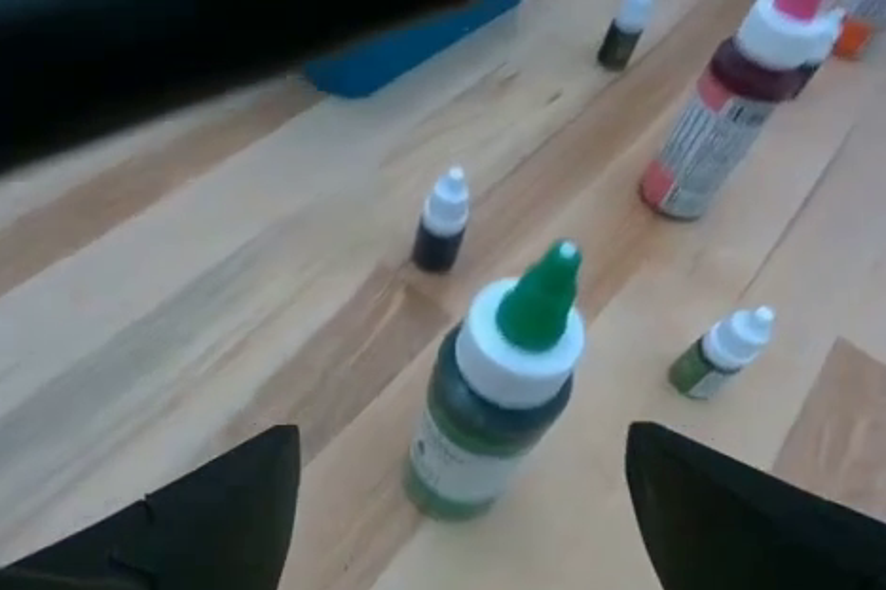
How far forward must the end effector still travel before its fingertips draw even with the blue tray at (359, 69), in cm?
about 24.2 centimeters
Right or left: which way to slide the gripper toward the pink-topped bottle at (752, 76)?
right
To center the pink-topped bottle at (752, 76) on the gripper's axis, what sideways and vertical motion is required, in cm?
right by 12.4 centimeters and up by 7.4 centimeters
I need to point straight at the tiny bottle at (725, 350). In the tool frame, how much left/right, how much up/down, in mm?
right by 106 millimeters and down by 22 millimeters
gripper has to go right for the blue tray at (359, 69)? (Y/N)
N
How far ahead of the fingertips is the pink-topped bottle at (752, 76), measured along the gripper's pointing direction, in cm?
about 16.7 centimeters
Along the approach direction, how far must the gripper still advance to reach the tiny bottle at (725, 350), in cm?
about 11.7 centimeters
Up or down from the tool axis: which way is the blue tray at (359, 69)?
up
